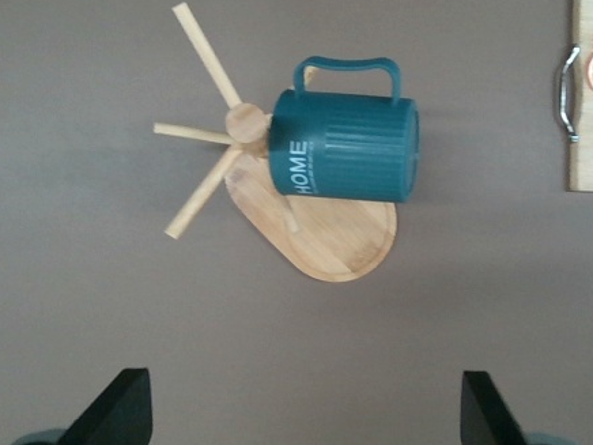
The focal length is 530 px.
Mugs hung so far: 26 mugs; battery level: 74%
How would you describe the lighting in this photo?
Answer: Soft, even and slightly dim.
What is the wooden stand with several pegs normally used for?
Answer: It is normally used for hanging mugs or cups by their handles.
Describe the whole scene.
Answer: A teal mug with white lettering is on a wooden peg stand with a rounded base, seen against a plain grey surface. Part of a light wooden object with a metal handle shows at the right edge. Two dark gripper fingers reach in from the bottom of the picture.
distance camera the spot at x=544, y=302
Use mm. Tell me briefly.
Answer: Approximately 631 millimeters.
Measure the straight-line distance from the dark teal cup seen at x=347, y=147 to the spot at x=544, y=302. Use mm. Tell me briefly.
Answer: ~414 millimeters
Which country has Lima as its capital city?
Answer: Lima is the capital city of Peru.
What's the distance from my viewpoint to the spot at x=65, y=241, in mm? Tell me briefly.
Answer: The camera is 607 millimeters from the spot at x=65, y=241.
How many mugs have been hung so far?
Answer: 26 mugs have been hung so far.
